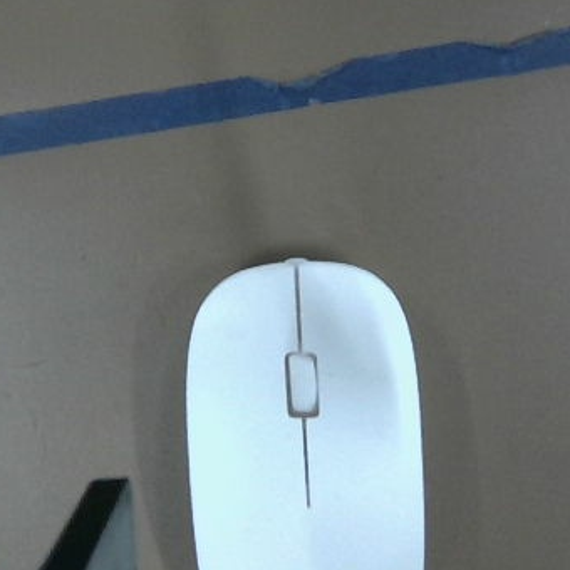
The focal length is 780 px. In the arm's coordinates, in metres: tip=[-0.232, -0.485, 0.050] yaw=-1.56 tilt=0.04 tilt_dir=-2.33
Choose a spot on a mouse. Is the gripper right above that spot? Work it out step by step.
Mouse: at (300, 386)
Where the gripper would land: (354, 439)
Error right in the picture ≈ -0.012 m
Error up in the picture ≈ 0.014 m
Picture right, in the arm's axes = (cos(yaw), sin(yaw)) = (cos(-1.56), sin(-1.56)) = (0.011, -1.000)
Picture up, in the arm's axes = (-sin(yaw), cos(yaw)) = (1.000, 0.011)
Move = error right × picture right + error up × picture up = -0.012 × (0.011, -1.000) + 0.014 × (1.000, 0.011) = (0.014, 0.012) m
Goal = tip + move = (-0.232, -0.485) + (0.014, 0.012) = (-0.218, -0.473) m
Length of the move = √(0.014² + 0.012²) = 0.018 m
Lined up (within 0.02 m)? 0.018 < 0.02, so yes
